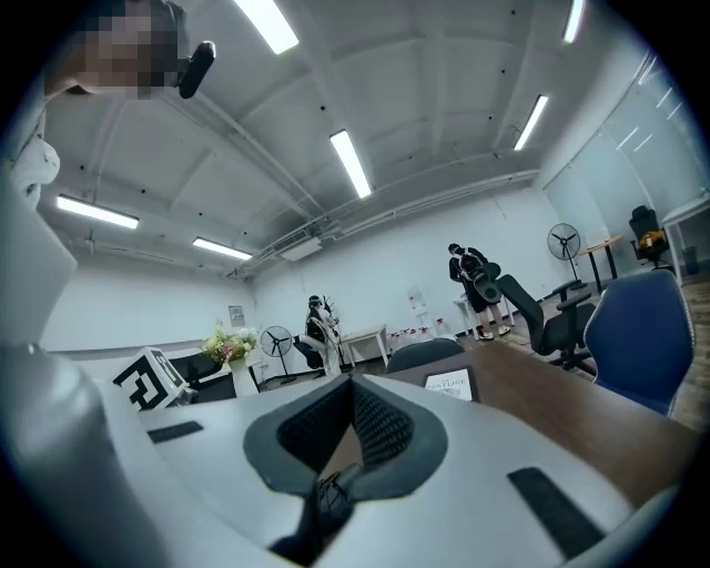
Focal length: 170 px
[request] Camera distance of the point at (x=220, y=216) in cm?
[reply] 244
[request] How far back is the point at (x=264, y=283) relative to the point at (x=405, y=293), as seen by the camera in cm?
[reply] 109
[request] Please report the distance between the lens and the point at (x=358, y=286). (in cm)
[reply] 361
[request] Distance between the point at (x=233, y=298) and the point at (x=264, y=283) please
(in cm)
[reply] 94
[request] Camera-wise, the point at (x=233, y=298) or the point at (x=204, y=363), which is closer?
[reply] point at (x=204, y=363)
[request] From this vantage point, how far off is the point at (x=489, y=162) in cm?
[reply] 278
